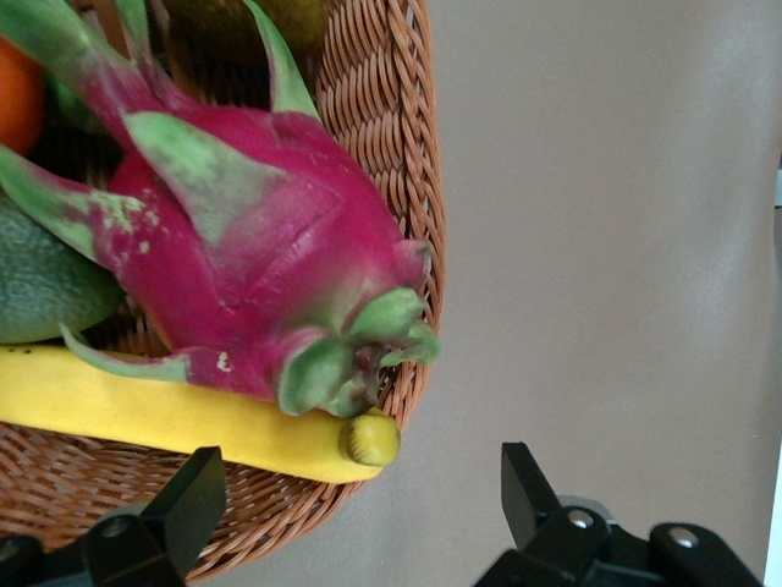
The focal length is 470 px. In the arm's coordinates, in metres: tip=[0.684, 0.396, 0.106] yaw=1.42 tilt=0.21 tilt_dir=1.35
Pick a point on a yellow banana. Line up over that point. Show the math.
Yellow banana: at (50, 390)
Spot straight below the gripper: (361, 462)
Error right in the image ≈ -0.117 m
Error up in the image ≈ 0.021 m
Image right, in the arm's axes = (cos(yaw), sin(yaw)) = (cos(1.42), sin(1.42)) = (0.150, 0.989)
Image up, in the arm's axes = (-sin(yaw), cos(yaw)) = (-0.989, 0.150)
Move = error right × image right + error up × image up = -0.117 × (0.150, 0.989) + 0.021 × (-0.989, 0.150) = (-0.038, -0.113) m
Target = tip + move = (0.684, 0.396) + (-0.038, -0.113) = (0.646, 0.283) m
Length of the move = √((-0.038)² + (-0.113)²) = 0.119 m
Lined up already (within 0.02 m)? 0.119 ≥ 0.02, so no
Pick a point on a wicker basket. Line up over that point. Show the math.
Wicker basket: at (61, 482)
Spot straight below the gripper: (361, 462)
Error right in the image ≈ -0.125 m
Error up in the image ≈ -0.026 m
Image right, in the arm's axes = (cos(yaw), sin(yaw)) = (cos(1.42), sin(1.42)) = (0.150, 0.989)
Image up, in the arm's axes = (-sin(yaw), cos(yaw)) = (-0.989, 0.150)
Move = error right × image right + error up × image up = -0.125 × (0.150, 0.989) + (-0.026) × (-0.989, 0.150) = (0.007, -0.128) m
Target = tip + move = (0.684, 0.396) + (0.007, -0.128) = (0.691, 0.268) m
Length of the move = √(0.007² + (-0.128)²) = 0.128 m
Lined up already (within 0.02 m)? 0.128 ≥ 0.02, so no
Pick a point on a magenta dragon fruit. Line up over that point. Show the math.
Magenta dragon fruit: at (266, 259)
Spot straight below the gripper: (361, 462)
Error right in the image ≈ -0.028 m
Error up in the image ≈ 0.074 m
Image right, in the arm's axes = (cos(yaw), sin(yaw)) = (cos(1.42), sin(1.42)) = (0.150, 0.989)
Image up, in the arm's axes = (-sin(yaw), cos(yaw)) = (-0.989, 0.150)
Move = error right × image right + error up × image up = -0.028 × (0.150, 0.989) + 0.074 × (-0.989, 0.150) = (-0.077, -0.017) m
Target = tip + move = (0.684, 0.396) + (-0.077, -0.017) = (0.607, 0.379) m
Length of the move = √((-0.077)² + (-0.017)²) = 0.079 m
Lined up already (within 0.02 m)? 0.079 ≥ 0.02, so no
